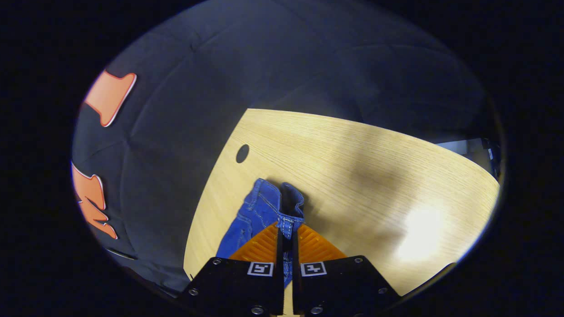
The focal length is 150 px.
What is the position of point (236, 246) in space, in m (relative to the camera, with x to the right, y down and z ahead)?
(-0.087, 0.186, 0.217)

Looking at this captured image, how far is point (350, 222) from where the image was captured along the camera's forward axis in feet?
0.494

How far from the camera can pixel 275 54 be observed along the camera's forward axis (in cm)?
35.8

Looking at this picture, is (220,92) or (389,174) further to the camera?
(220,92)

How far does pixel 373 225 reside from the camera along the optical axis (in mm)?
131

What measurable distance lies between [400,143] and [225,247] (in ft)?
1.255

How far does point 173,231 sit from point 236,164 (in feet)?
1.546

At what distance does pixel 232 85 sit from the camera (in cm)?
39.8

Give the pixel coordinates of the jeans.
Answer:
(261,213)

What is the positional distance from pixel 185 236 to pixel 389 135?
812 mm

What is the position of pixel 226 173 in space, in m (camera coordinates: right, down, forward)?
(-0.164, 0.050, 0.400)

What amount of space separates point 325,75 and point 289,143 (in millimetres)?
358

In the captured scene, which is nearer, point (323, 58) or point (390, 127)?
point (323, 58)

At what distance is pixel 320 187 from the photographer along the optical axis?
0.203 metres

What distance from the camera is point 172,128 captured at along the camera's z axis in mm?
319

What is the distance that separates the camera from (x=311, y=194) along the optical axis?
0.679ft

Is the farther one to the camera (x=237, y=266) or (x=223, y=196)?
(x=223, y=196)

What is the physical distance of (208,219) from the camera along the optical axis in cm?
38.1

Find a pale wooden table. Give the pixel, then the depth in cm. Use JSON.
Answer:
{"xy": [355, 177], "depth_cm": 17.4}
